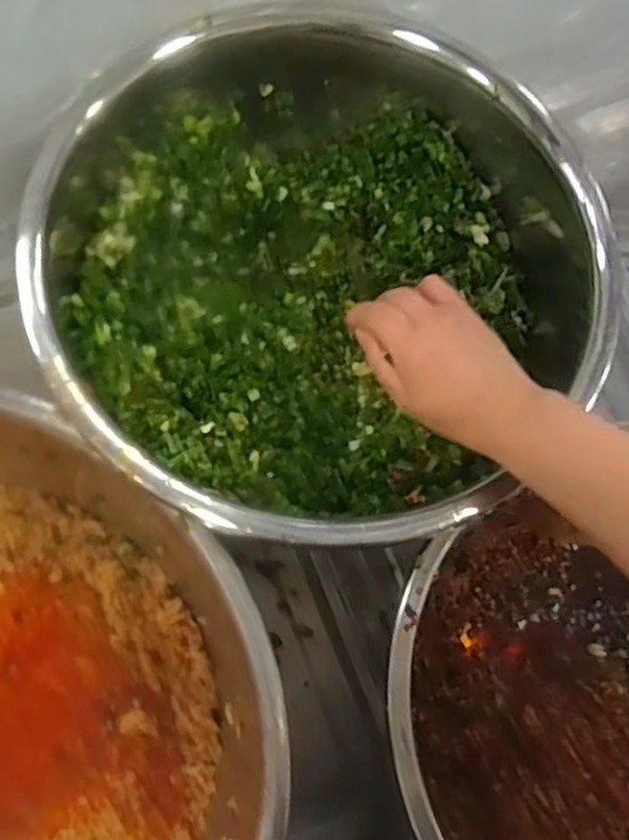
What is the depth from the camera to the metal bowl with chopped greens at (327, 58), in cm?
55.2
